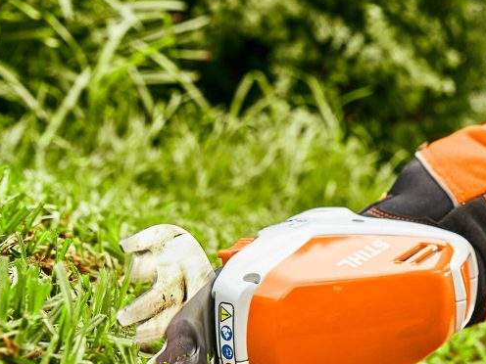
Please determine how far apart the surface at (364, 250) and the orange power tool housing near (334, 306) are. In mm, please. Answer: ~40mm
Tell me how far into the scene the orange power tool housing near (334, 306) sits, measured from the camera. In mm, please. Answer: ~622mm
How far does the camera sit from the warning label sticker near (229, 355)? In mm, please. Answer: ~627mm
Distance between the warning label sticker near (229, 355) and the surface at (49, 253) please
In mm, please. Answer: ~143mm
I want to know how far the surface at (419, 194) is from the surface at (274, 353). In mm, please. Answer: ~168mm
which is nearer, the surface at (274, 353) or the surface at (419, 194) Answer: the surface at (274, 353)
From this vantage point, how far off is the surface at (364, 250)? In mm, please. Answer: ~639mm
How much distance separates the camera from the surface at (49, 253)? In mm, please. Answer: ~693mm
